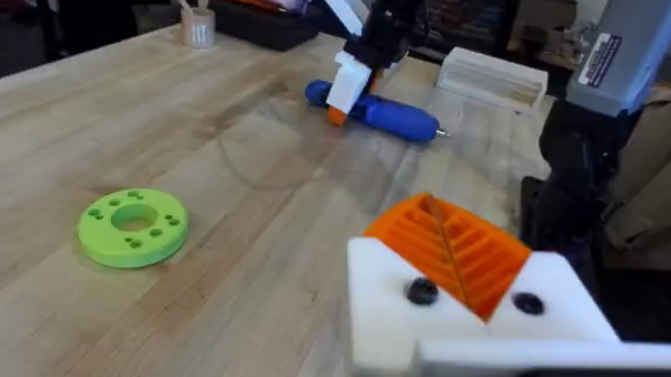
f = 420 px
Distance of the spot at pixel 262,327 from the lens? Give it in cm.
32.3 cm
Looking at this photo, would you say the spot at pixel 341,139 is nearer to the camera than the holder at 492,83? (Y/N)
Y
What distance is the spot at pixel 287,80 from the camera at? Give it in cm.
72.0 cm
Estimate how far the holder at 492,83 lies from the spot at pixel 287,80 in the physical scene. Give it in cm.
38.4 cm
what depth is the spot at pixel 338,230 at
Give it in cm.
42.9 cm
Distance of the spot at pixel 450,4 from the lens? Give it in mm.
1694 mm
